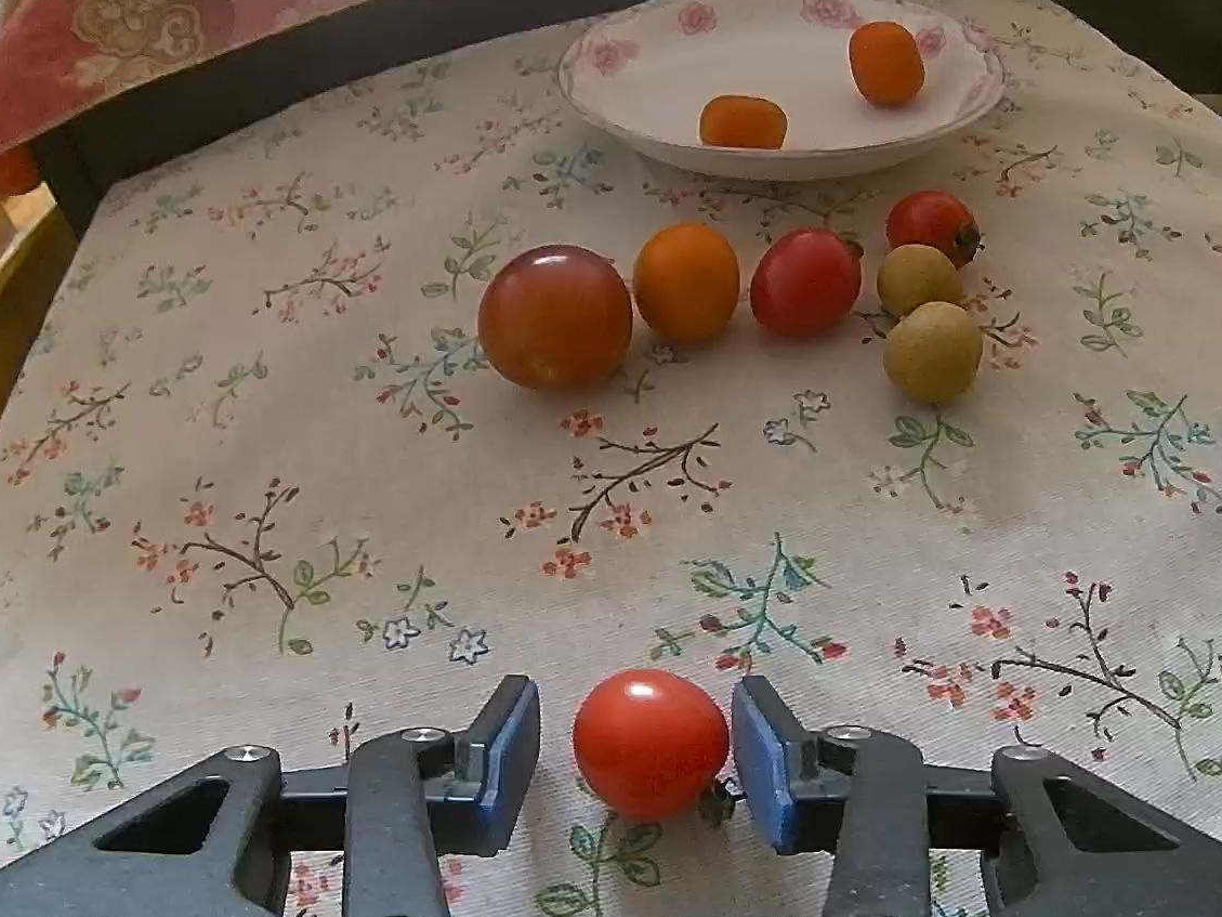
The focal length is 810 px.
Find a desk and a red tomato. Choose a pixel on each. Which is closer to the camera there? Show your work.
Desk: pixel (319, 454), depth ≈ 22.8 cm
Red tomato: pixel (649, 743), depth ≈ 14.0 cm
Depths: 14.0 < 22.8
Closer to the camera: red tomato
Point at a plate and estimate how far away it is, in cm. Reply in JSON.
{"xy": [644, 53], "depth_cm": 33.2}
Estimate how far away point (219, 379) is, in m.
0.255
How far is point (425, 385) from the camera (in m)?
0.240
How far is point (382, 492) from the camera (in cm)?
21.7
